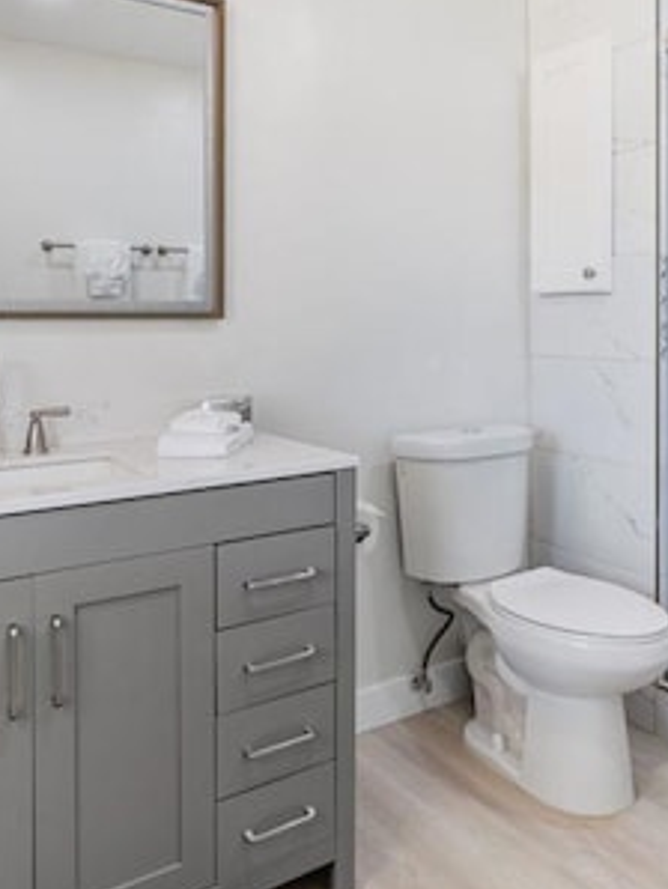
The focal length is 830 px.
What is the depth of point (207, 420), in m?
1.733
